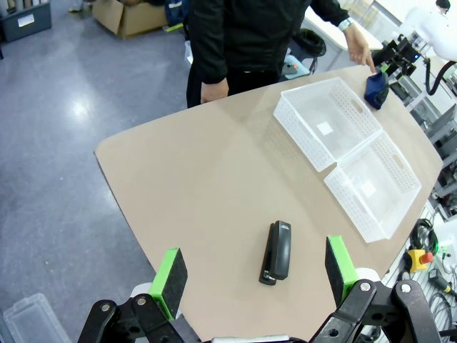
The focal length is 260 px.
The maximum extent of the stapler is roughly 4.7 inches.
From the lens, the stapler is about 17.1 inches away.
